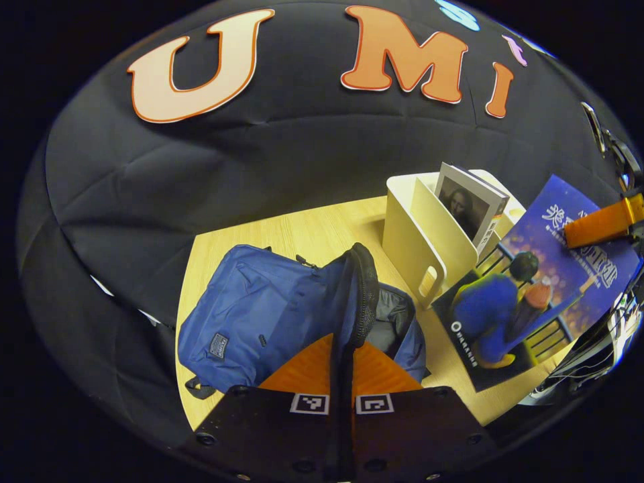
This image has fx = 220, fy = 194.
Q1. In this picture, how far from the camera is the spot at [327, 140]?
A1. The depth is 464 mm.

Q2. Tell me: the spot at [185, 200] or the spot at [285, 266], which is nearer the camera?
A2. I'd say the spot at [285, 266].

Q3. Next: depth of the spot at [373, 207] minus depth of the spot at [196, 332].
A3. That's about 357 mm.

Q4. What depth would a depth sensor at the camera report for the spot at [337, 180]?
A4. 585 mm.

Q5. The spot at [193, 219] is less than 930 mm from camera, true? Answer yes or no.
A5. Yes

